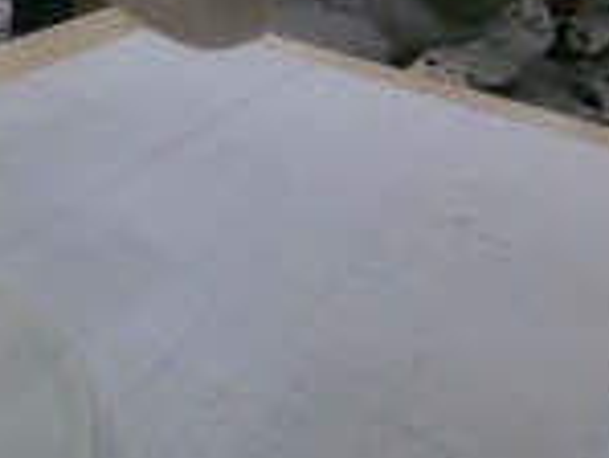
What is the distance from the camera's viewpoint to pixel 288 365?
357 millimetres

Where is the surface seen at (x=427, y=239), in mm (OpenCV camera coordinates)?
(61, 6, 481)

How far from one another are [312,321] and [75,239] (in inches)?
4.70

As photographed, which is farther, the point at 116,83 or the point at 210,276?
the point at 116,83

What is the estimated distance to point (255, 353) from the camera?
360mm

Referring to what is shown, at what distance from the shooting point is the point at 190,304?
0.383m

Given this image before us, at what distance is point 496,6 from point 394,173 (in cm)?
186.6

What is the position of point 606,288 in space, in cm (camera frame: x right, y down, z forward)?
(14.6, 3.1, 47.2)

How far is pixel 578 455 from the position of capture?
1.129 feet

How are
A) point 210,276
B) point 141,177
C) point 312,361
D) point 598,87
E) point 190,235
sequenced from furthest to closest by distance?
point 598,87 → point 141,177 → point 190,235 → point 210,276 → point 312,361

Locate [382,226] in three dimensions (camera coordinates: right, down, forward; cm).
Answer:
(3.8, 0.0, 48.5)

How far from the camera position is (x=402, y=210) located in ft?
1.677

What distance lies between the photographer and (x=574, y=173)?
0.615 metres

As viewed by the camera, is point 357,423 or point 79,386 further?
point 357,423

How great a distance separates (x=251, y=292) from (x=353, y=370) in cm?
6.3

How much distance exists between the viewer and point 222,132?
0.566m

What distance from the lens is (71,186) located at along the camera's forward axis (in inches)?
18.18

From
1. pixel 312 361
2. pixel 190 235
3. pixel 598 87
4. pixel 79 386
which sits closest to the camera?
pixel 79 386

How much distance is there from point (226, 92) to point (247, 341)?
314 mm

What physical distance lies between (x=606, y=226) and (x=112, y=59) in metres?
0.359

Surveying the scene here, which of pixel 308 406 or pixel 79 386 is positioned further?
pixel 308 406

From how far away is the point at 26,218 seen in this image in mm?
422
